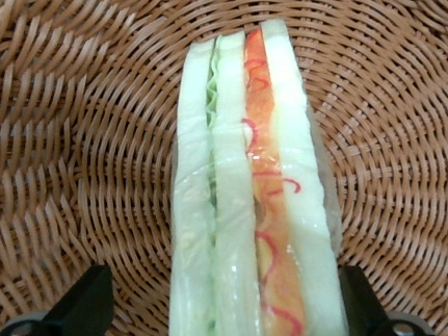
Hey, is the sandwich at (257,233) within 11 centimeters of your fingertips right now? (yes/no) Yes
